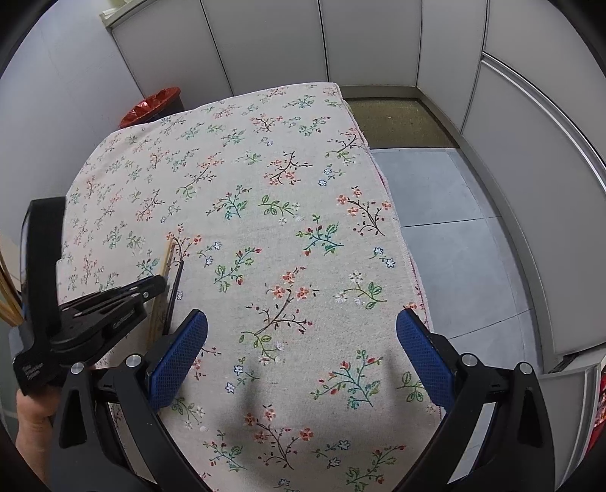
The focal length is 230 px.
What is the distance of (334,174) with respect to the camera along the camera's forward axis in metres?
0.245

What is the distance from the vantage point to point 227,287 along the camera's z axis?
0.667ft

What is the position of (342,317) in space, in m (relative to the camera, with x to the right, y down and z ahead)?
(0.030, 0.054, 0.174)

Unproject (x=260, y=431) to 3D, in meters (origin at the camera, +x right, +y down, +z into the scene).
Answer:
(-0.033, 0.142, 0.137)

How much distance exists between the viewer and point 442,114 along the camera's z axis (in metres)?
0.677

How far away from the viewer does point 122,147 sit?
36.5cm

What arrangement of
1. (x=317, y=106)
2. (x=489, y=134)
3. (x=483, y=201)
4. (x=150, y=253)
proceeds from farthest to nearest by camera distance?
(x=483, y=201) > (x=489, y=134) > (x=317, y=106) > (x=150, y=253)

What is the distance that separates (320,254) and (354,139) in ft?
0.549

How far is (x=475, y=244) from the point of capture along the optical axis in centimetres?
50.0

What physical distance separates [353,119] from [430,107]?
0.769 meters

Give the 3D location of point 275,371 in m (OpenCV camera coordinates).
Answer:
(-0.021, 0.095, 0.161)

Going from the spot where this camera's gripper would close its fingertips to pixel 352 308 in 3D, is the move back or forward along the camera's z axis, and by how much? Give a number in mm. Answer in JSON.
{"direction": "forward", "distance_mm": 47}

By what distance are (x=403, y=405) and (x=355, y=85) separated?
1.051 metres

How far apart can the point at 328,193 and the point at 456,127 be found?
731 mm

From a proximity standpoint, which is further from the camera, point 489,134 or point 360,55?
point 360,55

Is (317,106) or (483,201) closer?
(317,106)

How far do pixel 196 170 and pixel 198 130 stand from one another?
0.115 m

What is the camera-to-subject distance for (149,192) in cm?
28.8

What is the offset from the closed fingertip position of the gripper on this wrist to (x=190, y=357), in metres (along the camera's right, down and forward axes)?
(-0.052, 0.013, -0.041)

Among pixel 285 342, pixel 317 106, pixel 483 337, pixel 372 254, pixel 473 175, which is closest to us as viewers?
pixel 285 342

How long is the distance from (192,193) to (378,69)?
0.920m

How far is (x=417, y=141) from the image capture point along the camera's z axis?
2.314ft

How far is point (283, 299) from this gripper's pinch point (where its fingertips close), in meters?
0.063

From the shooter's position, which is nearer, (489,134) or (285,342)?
(285,342)

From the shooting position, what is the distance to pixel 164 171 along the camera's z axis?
30.3cm

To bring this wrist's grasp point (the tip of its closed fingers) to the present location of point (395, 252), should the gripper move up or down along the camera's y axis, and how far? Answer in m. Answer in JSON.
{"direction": "up", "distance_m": 0.032}

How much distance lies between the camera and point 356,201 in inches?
8.80
